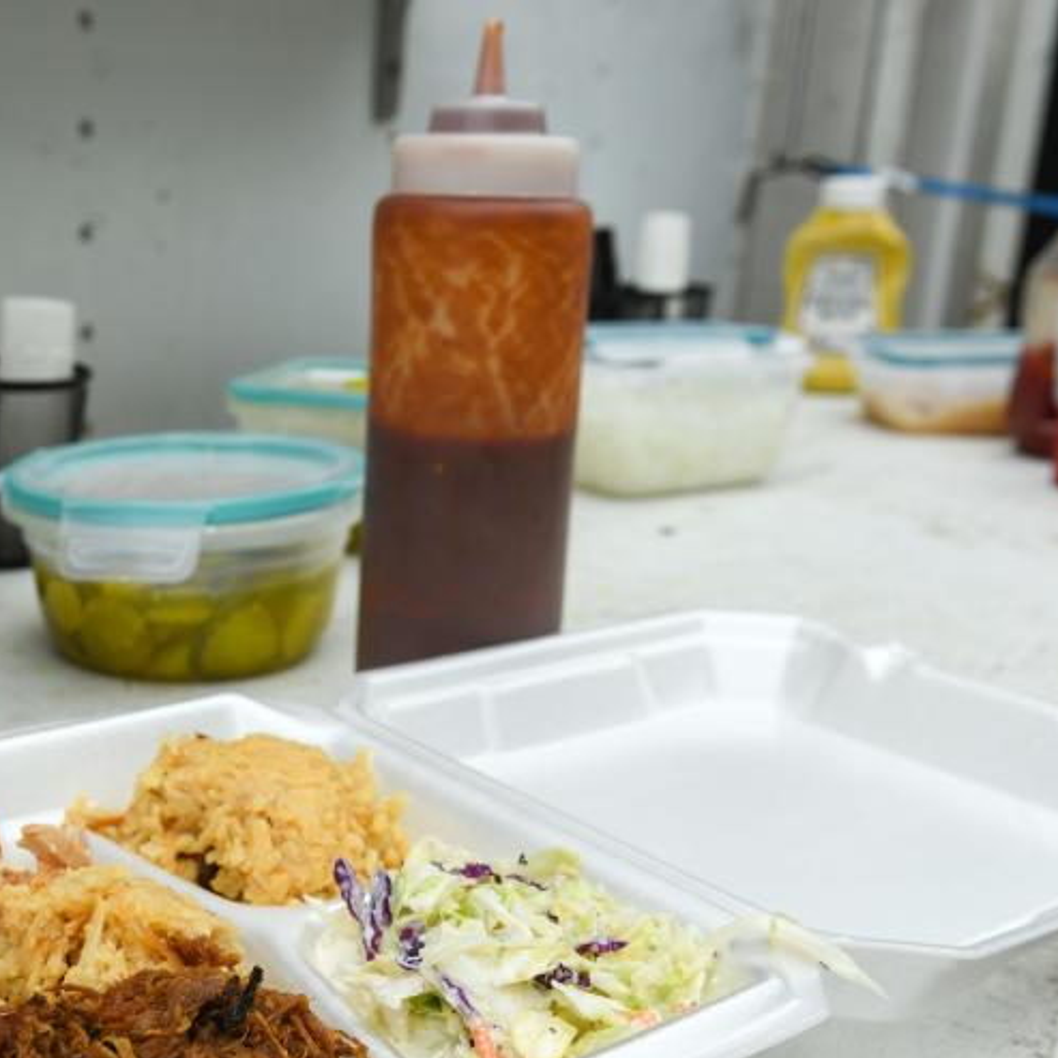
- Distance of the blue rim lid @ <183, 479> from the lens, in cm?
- roughly 83.2 centimeters
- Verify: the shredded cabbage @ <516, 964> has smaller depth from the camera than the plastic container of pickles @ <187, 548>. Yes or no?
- yes
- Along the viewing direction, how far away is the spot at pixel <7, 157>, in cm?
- roughly 106.8 centimeters
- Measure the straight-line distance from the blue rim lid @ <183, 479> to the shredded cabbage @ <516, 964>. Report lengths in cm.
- roughly 36.5 centimeters
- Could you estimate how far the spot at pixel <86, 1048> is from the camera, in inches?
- roughly 18.4 inches
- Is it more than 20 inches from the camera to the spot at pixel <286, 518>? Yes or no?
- yes
